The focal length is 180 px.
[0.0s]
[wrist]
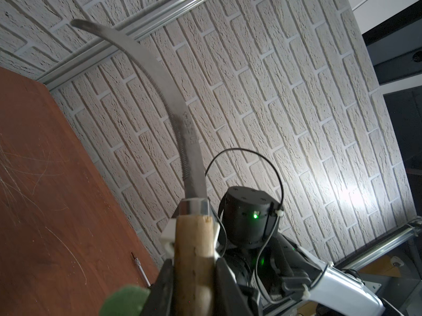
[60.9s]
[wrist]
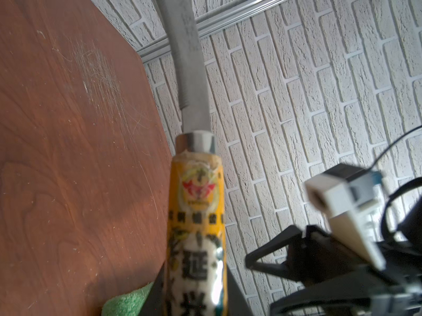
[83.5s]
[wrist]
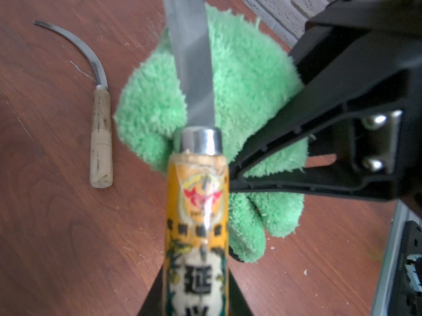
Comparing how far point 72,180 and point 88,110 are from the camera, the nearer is point 72,180.
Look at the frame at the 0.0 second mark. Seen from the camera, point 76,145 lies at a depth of 45.6 centimetres.
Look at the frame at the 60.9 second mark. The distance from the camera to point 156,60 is 60.1 centimetres.
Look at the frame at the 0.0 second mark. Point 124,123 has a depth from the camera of 53.6 centimetres.
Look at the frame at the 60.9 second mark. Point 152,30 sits 52.2 centimetres from the camera.
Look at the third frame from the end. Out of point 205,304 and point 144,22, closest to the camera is point 205,304.
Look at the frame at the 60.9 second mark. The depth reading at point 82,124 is 21.4 centimetres.
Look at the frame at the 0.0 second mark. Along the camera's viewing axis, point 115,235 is 42.4 centimetres out.
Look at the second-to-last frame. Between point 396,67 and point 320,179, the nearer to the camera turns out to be point 320,179.
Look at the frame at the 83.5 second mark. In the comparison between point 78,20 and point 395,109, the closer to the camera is point 395,109.
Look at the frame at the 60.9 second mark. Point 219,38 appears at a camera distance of 59.3 centimetres.
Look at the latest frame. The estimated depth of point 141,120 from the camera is 6.5 centimetres.
